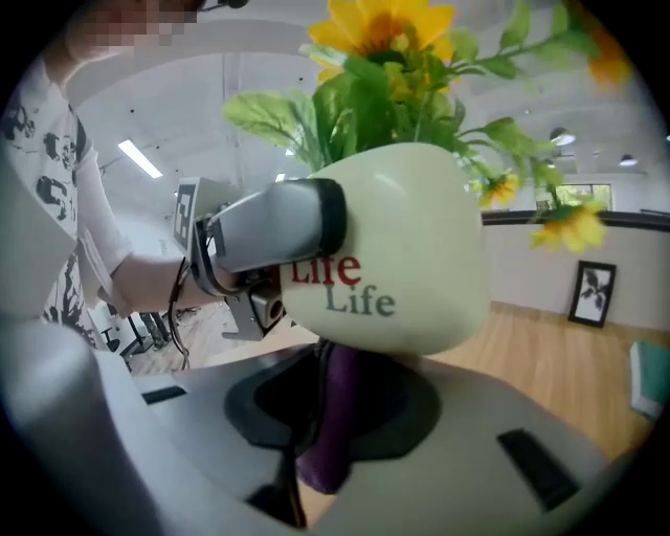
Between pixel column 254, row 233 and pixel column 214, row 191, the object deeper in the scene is pixel column 214, row 191.
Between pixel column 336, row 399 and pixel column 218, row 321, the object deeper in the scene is pixel column 218, row 321.
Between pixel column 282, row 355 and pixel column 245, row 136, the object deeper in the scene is pixel column 245, row 136.
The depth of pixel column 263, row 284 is 0.142m.
